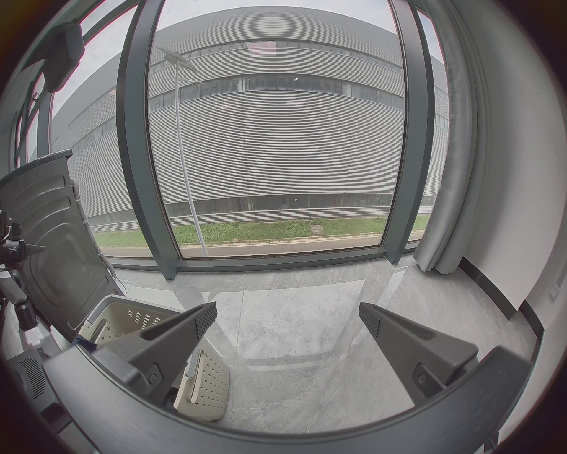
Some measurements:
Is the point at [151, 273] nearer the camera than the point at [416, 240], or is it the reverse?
the point at [151, 273]
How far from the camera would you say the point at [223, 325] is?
0.590 m
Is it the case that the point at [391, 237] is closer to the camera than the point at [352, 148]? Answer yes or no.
no
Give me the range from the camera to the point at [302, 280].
0.842 m
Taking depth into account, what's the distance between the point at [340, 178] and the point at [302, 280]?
0.605 m
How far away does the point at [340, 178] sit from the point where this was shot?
0.791 m
